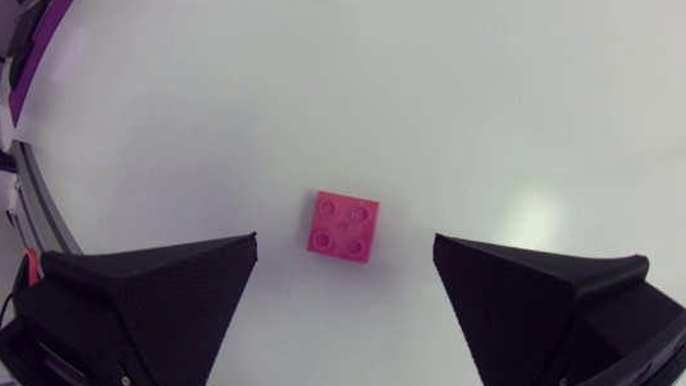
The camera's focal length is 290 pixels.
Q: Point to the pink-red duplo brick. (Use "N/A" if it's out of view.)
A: [343, 226]
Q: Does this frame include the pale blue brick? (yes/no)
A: No.
